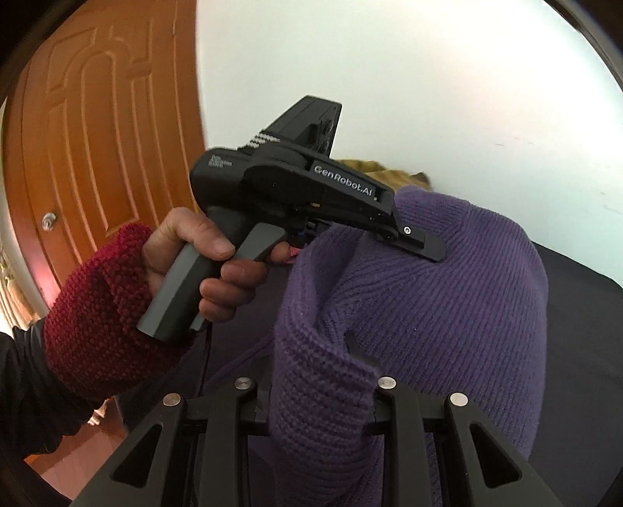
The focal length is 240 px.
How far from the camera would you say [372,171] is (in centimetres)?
50.7

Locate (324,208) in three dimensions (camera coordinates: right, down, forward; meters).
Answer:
(0.006, -0.036, 0.135)

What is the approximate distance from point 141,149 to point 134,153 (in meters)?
0.038

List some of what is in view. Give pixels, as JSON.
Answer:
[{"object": "white wall", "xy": [428, 78]}, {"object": "orange wooden door", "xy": [101, 129]}, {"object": "sweater", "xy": [428, 304]}]

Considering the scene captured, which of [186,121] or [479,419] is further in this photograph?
[186,121]

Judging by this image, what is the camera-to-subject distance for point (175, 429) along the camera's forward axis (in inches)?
2.06

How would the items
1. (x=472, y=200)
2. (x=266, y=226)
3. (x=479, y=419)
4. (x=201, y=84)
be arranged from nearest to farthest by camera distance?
(x=479, y=419) < (x=266, y=226) < (x=472, y=200) < (x=201, y=84)

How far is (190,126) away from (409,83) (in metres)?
0.972

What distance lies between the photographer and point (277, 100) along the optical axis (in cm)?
70.1

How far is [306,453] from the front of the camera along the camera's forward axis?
65mm

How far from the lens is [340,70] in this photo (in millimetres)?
520

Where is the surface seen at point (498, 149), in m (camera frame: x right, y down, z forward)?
(0.440, -0.292, 0.393)

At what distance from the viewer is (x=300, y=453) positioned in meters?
0.065

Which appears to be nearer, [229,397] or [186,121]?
[229,397]

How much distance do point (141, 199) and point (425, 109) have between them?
112.5 centimetres

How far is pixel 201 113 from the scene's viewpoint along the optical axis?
36.16 inches

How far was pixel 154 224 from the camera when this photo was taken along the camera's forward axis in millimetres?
939

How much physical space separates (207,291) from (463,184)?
62.2 centimetres
